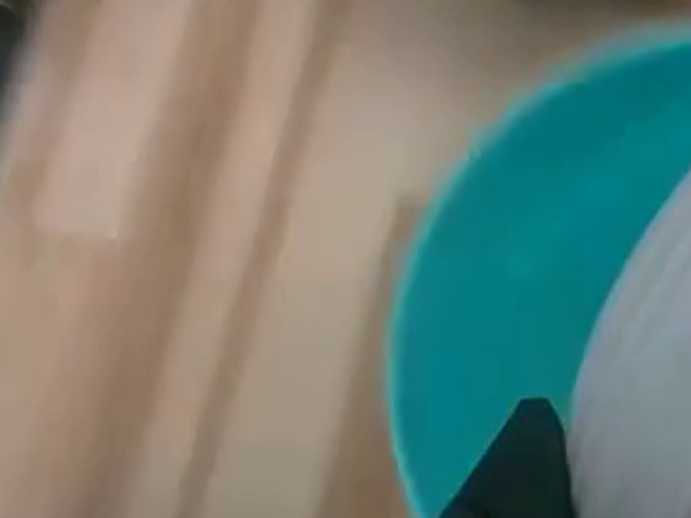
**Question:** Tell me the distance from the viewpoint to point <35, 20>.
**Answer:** Close to 0.297 meters.

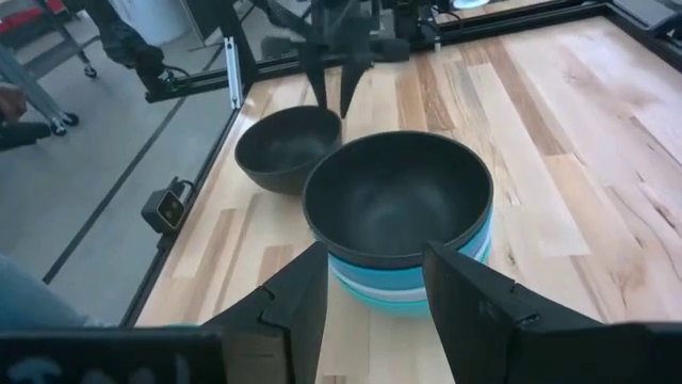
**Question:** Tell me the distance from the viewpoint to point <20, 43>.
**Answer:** Close to 3.200 meters.

